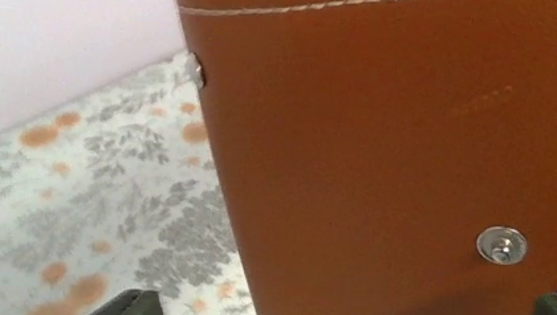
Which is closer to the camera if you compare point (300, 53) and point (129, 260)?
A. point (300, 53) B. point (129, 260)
A
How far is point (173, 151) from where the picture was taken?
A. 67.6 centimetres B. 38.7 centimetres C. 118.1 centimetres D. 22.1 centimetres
A
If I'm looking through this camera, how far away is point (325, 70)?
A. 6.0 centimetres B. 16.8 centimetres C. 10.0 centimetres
C
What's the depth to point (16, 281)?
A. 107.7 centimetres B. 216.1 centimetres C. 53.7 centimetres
C
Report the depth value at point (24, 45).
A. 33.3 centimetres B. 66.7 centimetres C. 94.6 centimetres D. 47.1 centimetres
B
